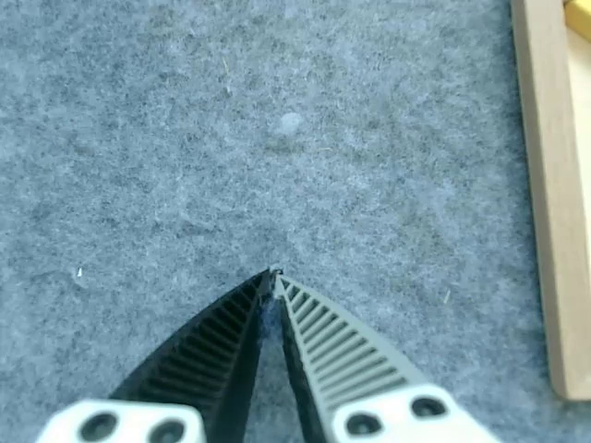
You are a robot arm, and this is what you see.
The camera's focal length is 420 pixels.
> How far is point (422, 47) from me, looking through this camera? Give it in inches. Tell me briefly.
Along the camera's viewing axis, point (422, 47) is 5.2 inches out.
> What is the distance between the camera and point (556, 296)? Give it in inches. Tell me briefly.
The camera sees point (556, 296) at a depth of 4.5 inches.
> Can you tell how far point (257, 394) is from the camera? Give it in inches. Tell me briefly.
By my estimate, point (257, 394) is 5.2 inches from the camera.
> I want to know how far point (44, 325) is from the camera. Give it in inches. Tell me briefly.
Point (44, 325) appears at a camera distance of 5.7 inches.
